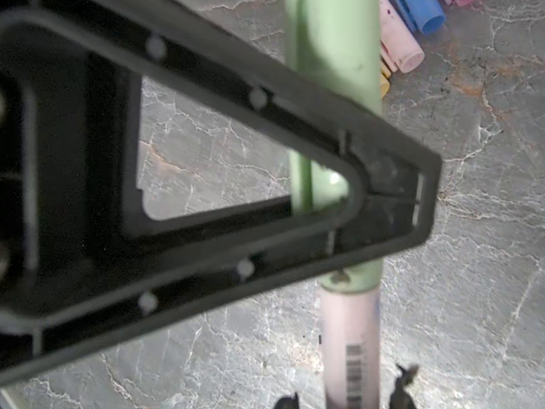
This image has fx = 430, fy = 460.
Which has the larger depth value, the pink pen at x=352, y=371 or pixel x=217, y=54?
The pink pen at x=352, y=371 lies farther out.
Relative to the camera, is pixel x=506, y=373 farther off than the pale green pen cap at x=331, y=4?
Yes.
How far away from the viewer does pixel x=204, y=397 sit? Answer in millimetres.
The camera is 249 millimetres from pixel x=204, y=397.
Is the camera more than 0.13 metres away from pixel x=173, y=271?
No.
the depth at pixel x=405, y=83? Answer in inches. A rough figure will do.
Roughly 8 inches from the viewpoint.
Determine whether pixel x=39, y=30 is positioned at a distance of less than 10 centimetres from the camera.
Yes.
